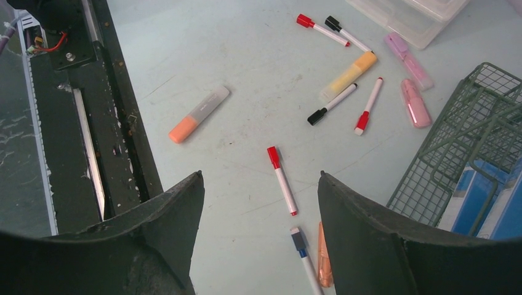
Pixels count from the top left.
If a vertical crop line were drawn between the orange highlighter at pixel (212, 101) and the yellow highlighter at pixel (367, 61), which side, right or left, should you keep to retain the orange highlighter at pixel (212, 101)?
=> left
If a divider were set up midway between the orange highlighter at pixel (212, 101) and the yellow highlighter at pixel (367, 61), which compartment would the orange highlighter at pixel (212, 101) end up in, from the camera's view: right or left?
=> left
